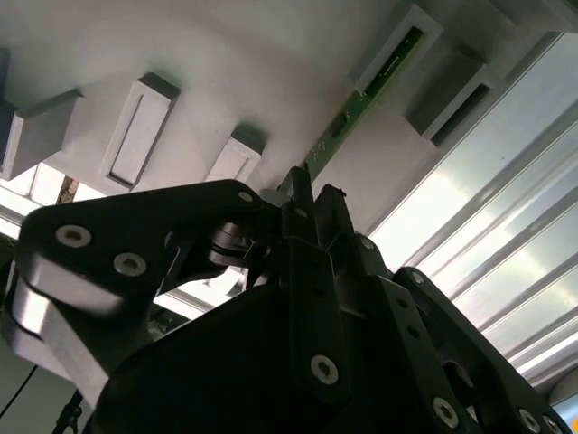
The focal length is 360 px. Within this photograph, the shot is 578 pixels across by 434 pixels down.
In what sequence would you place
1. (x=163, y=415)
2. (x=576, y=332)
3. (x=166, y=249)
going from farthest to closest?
(x=576, y=332) → (x=166, y=249) → (x=163, y=415)

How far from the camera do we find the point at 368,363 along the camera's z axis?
0.269ft

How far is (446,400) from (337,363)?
2.3 cm

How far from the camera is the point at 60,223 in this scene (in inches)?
2.88

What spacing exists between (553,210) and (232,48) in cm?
19.4

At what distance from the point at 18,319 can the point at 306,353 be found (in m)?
0.06

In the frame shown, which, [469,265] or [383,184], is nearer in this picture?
[383,184]

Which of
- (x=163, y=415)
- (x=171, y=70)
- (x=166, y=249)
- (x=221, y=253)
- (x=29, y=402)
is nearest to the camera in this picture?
(x=163, y=415)

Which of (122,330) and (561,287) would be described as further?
(561,287)

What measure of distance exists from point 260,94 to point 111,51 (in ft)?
0.23

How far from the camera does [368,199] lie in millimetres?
194

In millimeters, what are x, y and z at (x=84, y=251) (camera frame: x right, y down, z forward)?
(-40, 7, 70)

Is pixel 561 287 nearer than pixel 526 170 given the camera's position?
No

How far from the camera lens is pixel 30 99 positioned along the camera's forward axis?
17.3 cm

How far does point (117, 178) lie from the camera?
0.18 m

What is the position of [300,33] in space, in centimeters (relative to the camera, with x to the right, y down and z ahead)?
(0.5, -7.8, 15.3)

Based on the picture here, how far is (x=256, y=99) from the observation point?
16.8cm

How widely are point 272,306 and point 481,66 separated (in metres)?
0.12

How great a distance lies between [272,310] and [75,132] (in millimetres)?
156

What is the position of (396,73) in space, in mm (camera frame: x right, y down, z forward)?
(42, -55, 138)

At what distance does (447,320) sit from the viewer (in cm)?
10.6

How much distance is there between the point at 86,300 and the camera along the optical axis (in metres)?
0.07

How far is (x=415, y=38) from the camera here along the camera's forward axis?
132 mm
